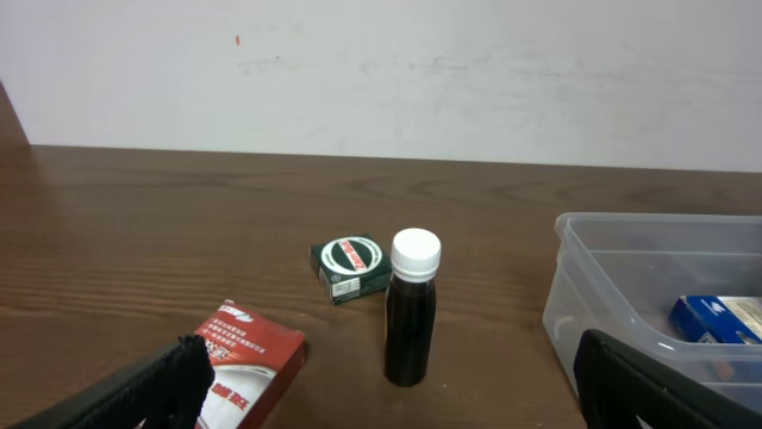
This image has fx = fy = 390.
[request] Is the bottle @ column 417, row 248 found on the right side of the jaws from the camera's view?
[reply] Yes.
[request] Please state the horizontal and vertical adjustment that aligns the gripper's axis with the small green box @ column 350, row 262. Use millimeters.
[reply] Left by 30 millimeters, down by 120 millimeters.
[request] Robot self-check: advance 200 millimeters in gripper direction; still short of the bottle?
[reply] No.
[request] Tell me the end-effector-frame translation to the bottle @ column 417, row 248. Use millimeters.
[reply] Right by 20 millimeters, down by 46 millimeters, forward by 126 millimeters.
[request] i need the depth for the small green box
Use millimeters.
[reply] ~349 millimeters.
